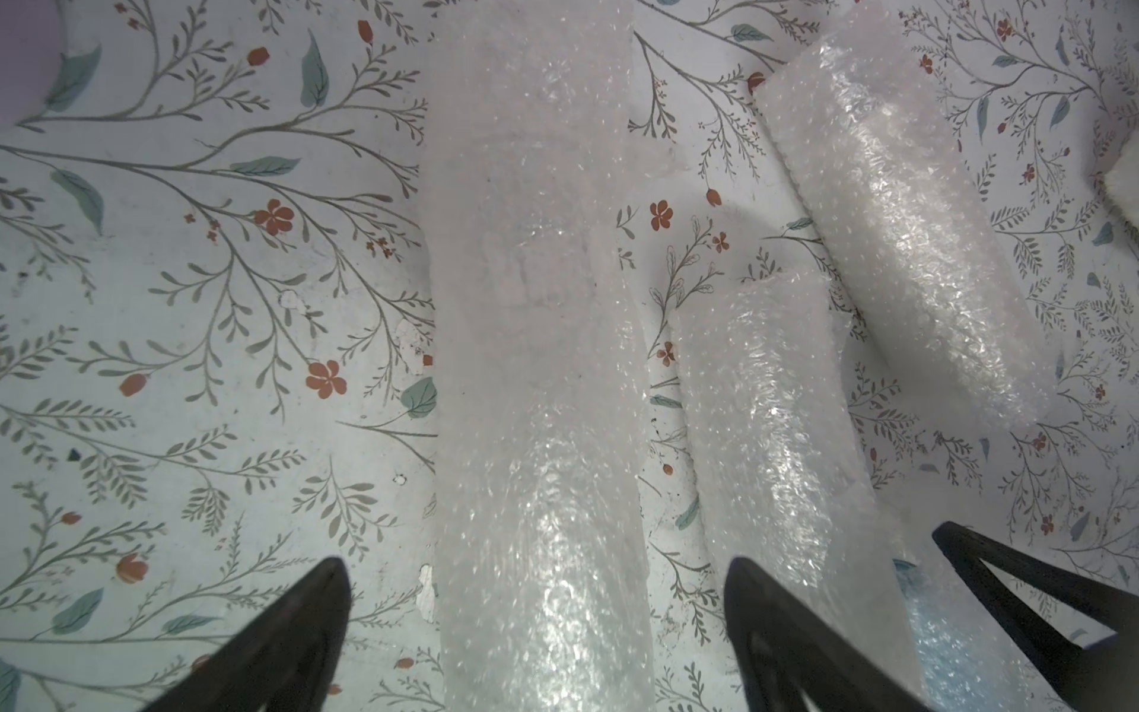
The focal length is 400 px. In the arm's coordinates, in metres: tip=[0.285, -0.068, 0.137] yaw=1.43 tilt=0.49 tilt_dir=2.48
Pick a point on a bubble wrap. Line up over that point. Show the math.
Bubble wrap: pixel (852, 114)
Where the gripper would land: (507, 497)
Error right in the picture: about 0.200 m
Error up in the picture: about 0.166 m
Picture right, in the arm's axes = (cos(yaw), sin(yaw)) = (cos(1.43), sin(1.43)) = (0.140, 0.990)
Picture up, in the arm's axes = (-sin(yaw), cos(yaw)) = (-0.990, 0.140)
Move = error right * picture right + error up * picture up = 0.200 * (0.140, 0.990) + 0.166 * (-0.990, 0.140) = (-0.136, 0.221) m
New position = tip + move = (0.285, -0.068) + (-0.136, 0.221) = (0.149, 0.153) m
Length of the move = sqrt((-0.136)^2 + 0.221^2) = 0.259 m
Lined up before the move (within 0.02 m)? 0.259 >= 0.02, so no
